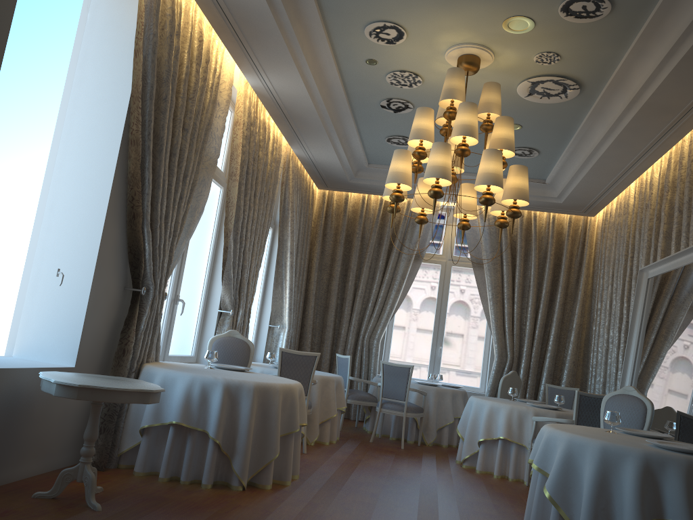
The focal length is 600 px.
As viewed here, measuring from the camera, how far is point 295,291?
1006cm

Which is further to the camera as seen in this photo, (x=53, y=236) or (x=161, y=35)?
(x=161, y=35)

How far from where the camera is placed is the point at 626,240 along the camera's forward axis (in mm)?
8812

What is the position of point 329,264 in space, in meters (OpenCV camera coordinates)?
(-0.32, 0.08, 11.21)

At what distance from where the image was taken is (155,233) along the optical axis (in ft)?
16.9

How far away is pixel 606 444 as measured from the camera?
400cm

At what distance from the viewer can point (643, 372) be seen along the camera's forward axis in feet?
21.6

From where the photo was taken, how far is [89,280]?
4.69 m

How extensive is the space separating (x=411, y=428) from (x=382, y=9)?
5.72m

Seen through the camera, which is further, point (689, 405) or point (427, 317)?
point (427, 317)

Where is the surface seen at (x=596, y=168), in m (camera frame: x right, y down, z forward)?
(3.39, -1.23, 8.13)

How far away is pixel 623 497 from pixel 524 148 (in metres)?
5.56

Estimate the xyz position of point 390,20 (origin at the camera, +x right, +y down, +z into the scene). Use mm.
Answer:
(416, -2282, 5724)

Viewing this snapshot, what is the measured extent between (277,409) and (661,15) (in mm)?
4560

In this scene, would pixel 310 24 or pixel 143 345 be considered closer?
pixel 143 345

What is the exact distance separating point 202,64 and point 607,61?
401cm

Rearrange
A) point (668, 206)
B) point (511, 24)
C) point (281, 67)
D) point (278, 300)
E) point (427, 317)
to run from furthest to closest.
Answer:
point (427, 317), point (278, 300), point (668, 206), point (281, 67), point (511, 24)

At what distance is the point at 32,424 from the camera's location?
4.17 m

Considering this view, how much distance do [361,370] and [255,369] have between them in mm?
3516

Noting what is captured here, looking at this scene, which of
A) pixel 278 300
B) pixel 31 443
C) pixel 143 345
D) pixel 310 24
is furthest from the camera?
pixel 278 300

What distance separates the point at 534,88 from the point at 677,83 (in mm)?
1449

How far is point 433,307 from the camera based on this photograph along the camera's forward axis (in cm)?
1742

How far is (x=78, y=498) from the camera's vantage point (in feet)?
12.8
